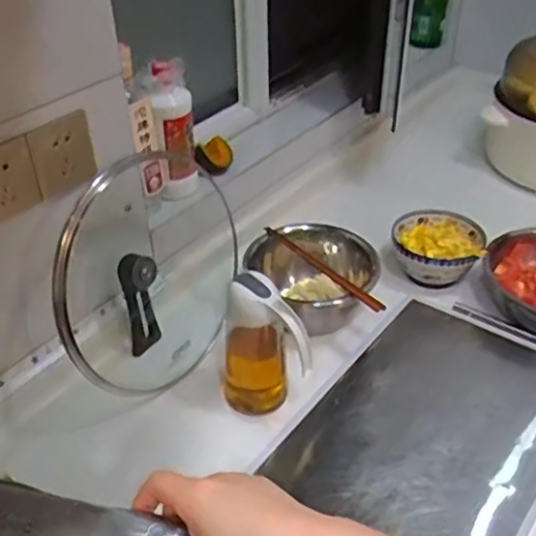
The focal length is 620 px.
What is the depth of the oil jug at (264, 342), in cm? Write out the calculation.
Endpoints: (260, 272), (251, 415)
Actual span: about 17.6 cm
Span in the image = sqrt((260 - 251)^2 + (415 - 272)^2) = 143 px
Distance from the camera = focal length * actual span / span in the image = 620 * 17.6 / 143 = 76.3 cm
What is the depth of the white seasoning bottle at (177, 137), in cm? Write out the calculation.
Endpoints: (168, 59), (183, 198)
Actual span: about 20.4 cm
Span in the image = sqrt((183 - 168)^2 + (198 - 59)^2) = 140 px
Distance from the camera = focal length * actual span / span in the image = 620 * 20.4 / 140 = 90.3 cm
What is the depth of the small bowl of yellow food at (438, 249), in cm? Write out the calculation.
Endpoints: (390, 239), (487, 240)
Actual span: about 15.3 cm
Span in the image = sqrt((487 - 390)^2 + (240 - 239)^2) = 97 px
Distance from the camera = focal length * actual span / span in the image = 620 * 15.3 / 97 = 97.8 cm
